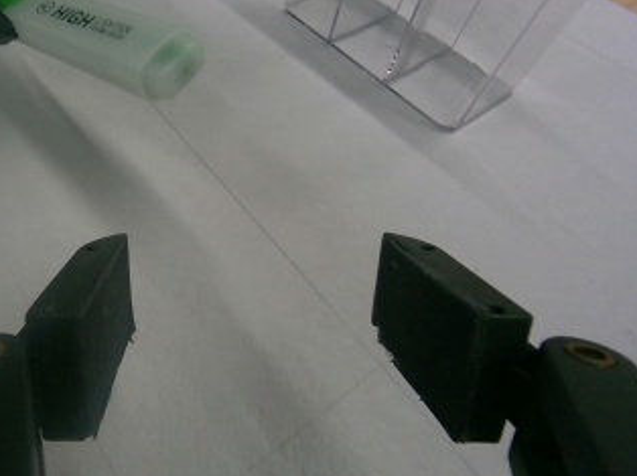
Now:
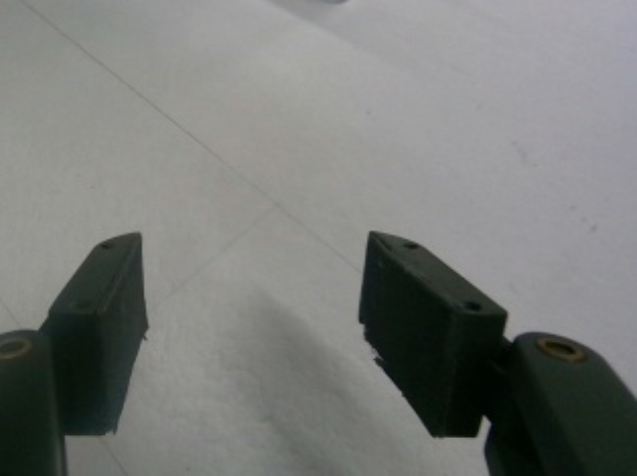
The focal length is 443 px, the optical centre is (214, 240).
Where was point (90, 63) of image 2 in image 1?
[193, 160]
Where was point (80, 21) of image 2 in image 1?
[184, 108]
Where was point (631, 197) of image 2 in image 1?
out of view
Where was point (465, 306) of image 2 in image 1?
on the gripper
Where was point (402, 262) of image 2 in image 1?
on the gripper
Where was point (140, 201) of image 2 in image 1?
[240, 335]
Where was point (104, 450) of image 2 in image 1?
out of view
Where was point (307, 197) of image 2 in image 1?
hidden
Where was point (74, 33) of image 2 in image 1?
[177, 121]
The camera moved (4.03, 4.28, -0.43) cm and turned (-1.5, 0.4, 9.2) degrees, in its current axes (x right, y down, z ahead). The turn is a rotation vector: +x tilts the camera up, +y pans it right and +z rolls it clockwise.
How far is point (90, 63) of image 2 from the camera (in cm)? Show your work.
Match in image 1: (193, 160)
Lens distortion: small
Without the rotation = (193, 160) rotated by (1.5, -0.4, -9.2) degrees = (176, 153)
Disparity in y = 153 − 63 = 90 px
Pixels from centre = 153 − 240 = -87 px
Depth = (focal length × move down − pixels from centre × move ahead) ÷ disparity = (443 × 4.28 − (-87) × (-0.43)) ÷ 90 = (1896.04 − 37.41) ÷ 90 = 1858.63 ÷ 90 = 20.7 cm
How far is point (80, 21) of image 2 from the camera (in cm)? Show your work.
Match in image 1: (184, 108)
Lens distortion: small
Without the rotation = (184, 108) rotated by (1.5, -0.4, -9.2) degrees = (159, 102)
Disparity in y = 102 − 21 = 81 px
Pixels from centre = 102 − 240 = -138 px
Depth = (focal length × move down − pixels from centre × move ahead) ÷ disparity = (443 × 4.28 − (-138) × (-0.43)) ÷ 81 = (1896.04 − 59.34) ÷ 81 = 1836.7 ÷ 81 = 22.7 cm
